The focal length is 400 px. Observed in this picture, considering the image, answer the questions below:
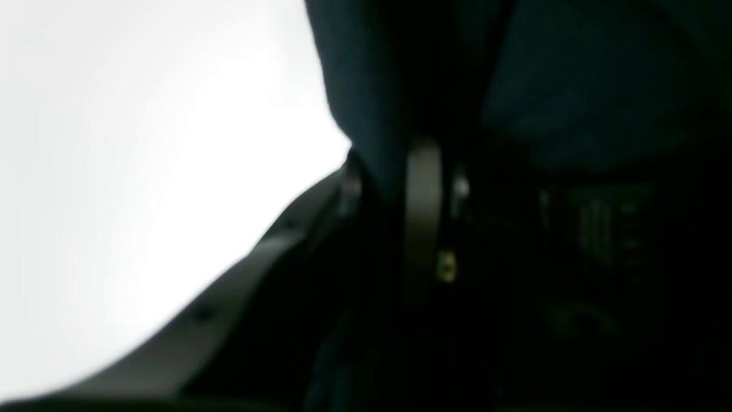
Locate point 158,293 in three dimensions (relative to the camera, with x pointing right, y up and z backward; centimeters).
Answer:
(-6.7, -2.8, -13.8)

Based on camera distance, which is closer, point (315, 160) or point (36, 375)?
point (315, 160)

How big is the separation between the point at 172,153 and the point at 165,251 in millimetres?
32

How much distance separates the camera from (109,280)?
14.4 centimetres

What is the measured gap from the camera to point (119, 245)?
5.56 inches

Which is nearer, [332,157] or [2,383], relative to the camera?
[332,157]

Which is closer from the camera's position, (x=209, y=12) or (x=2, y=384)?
(x=209, y=12)

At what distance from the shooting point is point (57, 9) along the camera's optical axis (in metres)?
0.139

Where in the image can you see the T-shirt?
(580, 66)

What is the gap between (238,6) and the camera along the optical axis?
4.70 inches

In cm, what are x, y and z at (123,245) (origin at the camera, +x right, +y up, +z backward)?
(-8.0, -1.3, -14.0)

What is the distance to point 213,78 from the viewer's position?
0.124 meters

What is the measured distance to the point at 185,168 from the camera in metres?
0.130

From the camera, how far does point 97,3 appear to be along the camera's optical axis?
0.438 ft

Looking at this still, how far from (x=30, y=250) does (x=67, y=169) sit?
0.036 metres

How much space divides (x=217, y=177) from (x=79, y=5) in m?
0.076

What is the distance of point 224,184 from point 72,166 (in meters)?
0.060

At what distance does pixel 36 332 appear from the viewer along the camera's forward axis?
0.157 meters
